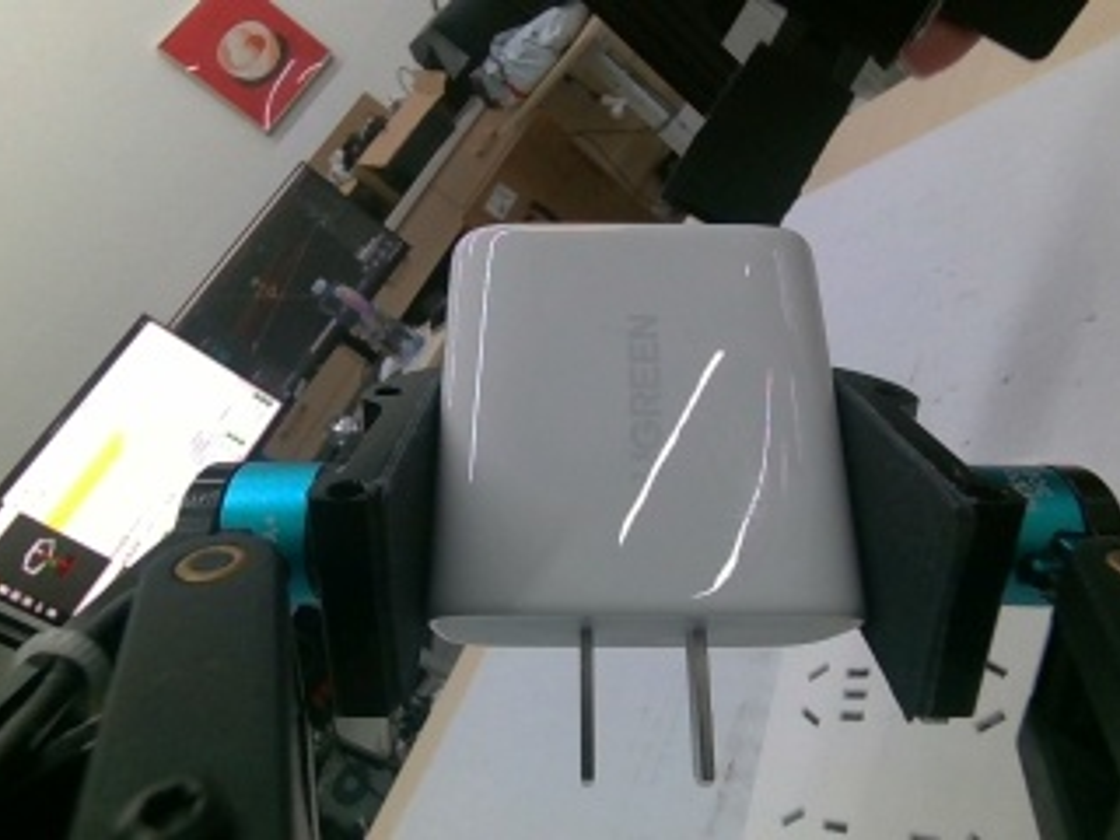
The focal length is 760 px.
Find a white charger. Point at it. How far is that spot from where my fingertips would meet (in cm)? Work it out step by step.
Where the fingertips would meet: pixel (628, 470), depth ~ 11.4 cm
White charger: pixel (642, 526), depth ~ 7.5 cm
Forward = object depth - fingertip depth = 7.5 - 11.4 = -3.9 cm
Right of the fingertips ~ -0.2 cm
Down from the fingertips ~ 0.3 cm
Distance = sqrt(forward**2 + right**2 + down**2) = sqrt((-3.9)**2 + (-0.2)**2 + 0.3**2) = 3.9 cm
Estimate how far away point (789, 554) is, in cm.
7.5
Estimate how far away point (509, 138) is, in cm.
271.2
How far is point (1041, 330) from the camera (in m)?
0.277
